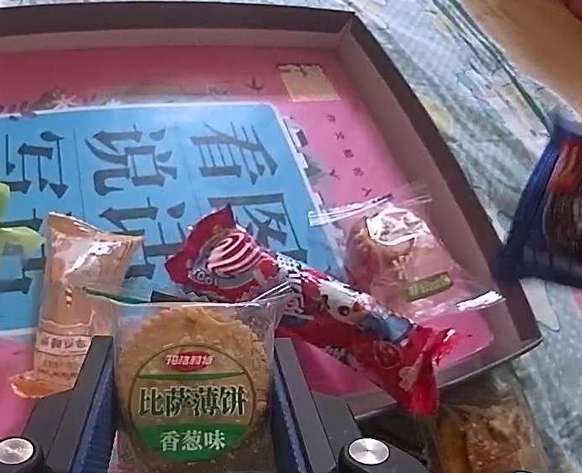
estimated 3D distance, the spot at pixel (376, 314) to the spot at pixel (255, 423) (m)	0.083
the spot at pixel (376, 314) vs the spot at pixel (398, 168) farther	spot at pixel (398, 168)
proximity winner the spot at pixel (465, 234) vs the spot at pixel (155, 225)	spot at pixel (155, 225)
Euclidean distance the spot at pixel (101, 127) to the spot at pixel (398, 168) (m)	0.158
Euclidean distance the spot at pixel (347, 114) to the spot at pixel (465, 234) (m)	0.098
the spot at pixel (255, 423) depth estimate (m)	0.104
